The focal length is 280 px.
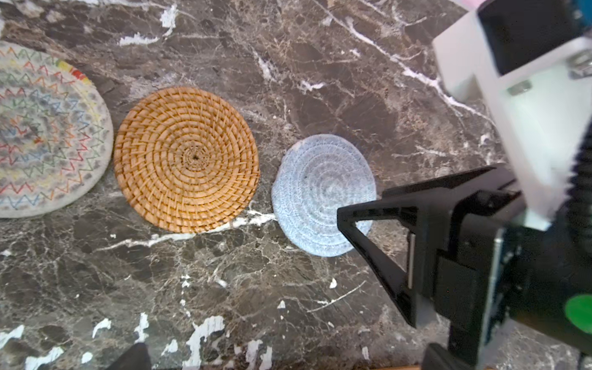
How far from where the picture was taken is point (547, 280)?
0.371 feet

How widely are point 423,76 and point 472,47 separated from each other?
24.5 cm

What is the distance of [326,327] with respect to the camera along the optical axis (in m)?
0.25

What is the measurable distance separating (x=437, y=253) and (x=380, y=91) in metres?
0.23

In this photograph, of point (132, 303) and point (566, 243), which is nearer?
point (566, 243)

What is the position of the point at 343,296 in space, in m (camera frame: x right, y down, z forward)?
(0.043, 0.097, 0.260)

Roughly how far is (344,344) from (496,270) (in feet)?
0.59

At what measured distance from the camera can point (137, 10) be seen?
22.2 centimetres

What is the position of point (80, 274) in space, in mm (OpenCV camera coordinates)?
(-143, 56, 179)

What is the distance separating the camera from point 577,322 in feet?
0.35

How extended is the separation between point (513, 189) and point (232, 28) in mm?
236

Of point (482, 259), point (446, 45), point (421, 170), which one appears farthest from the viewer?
point (421, 170)

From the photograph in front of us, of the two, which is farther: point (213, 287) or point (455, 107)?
point (455, 107)

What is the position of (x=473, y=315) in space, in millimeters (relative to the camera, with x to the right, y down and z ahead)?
(71, 49, 116)

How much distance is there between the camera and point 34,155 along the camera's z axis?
0.571 feet

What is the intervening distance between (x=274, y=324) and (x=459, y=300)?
0.499ft

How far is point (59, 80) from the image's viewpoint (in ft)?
0.61

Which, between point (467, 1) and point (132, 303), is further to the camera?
point (467, 1)

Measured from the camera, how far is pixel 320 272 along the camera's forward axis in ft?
0.83

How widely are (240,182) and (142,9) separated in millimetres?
148

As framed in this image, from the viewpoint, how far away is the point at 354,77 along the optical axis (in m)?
0.30

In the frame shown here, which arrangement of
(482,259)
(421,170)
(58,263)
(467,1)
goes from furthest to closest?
(467,1) > (421,170) > (58,263) > (482,259)

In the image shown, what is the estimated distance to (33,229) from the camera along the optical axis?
172 mm
